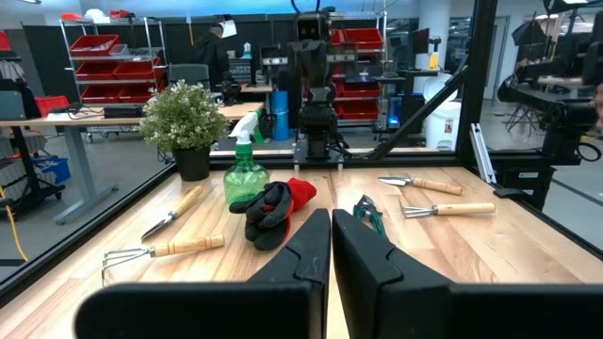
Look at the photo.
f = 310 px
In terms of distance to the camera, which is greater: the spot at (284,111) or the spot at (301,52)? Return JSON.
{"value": "spot at (284,111)"}
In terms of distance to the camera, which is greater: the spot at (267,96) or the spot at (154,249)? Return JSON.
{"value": "spot at (267,96)"}
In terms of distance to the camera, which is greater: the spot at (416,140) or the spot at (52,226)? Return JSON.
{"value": "spot at (416,140)"}
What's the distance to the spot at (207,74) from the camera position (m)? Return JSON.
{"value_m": 3.54}
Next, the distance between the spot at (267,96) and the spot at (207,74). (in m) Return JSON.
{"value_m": 0.90}
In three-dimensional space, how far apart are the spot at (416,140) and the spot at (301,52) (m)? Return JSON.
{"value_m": 3.75}
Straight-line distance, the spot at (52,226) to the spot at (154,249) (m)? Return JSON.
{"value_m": 2.55}
